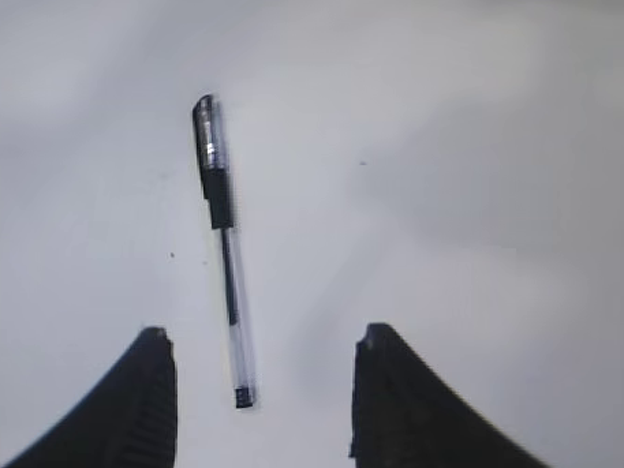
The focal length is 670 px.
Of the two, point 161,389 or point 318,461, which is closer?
point 161,389

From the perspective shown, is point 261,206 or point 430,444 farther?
point 261,206

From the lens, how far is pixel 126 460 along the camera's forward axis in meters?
0.084

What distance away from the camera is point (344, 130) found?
330 millimetres

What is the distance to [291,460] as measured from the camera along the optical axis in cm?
30.7

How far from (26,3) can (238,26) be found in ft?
0.410

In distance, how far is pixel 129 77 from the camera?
34.9 cm

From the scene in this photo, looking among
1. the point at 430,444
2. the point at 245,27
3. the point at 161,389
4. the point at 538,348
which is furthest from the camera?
the point at 245,27

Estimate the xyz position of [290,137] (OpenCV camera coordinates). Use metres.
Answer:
(-0.011, -0.048, 0.332)

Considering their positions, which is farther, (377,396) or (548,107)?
(548,107)

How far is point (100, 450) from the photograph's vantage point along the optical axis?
0.078m

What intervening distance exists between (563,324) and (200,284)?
0.166 m

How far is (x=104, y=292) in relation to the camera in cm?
33.0

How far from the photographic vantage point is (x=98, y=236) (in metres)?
0.335

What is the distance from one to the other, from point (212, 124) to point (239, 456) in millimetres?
159

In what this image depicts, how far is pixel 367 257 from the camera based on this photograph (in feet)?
1.044

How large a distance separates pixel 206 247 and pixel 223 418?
81 millimetres

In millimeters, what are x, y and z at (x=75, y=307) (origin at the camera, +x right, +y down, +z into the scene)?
(-118, 37, 330)

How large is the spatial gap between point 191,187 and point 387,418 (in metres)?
0.253

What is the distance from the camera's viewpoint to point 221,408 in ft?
1.031

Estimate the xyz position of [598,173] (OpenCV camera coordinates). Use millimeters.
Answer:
(129, -27, 314)

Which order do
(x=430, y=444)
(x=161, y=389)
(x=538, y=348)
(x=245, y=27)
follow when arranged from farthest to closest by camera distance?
(x=245, y=27)
(x=538, y=348)
(x=161, y=389)
(x=430, y=444)

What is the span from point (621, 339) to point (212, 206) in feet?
0.626
